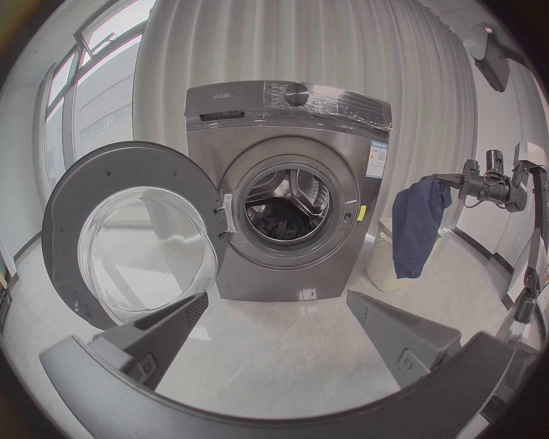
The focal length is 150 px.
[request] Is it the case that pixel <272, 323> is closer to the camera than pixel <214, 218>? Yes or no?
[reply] No
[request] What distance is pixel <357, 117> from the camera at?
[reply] Approximately 31.7 centimeters.
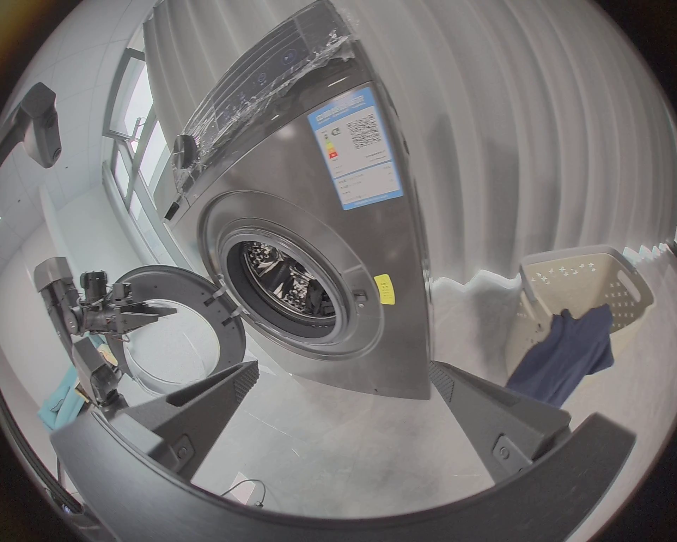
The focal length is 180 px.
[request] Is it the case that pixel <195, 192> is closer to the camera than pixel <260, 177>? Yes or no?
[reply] No
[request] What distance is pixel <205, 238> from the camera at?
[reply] Approximately 35.9 centimeters.
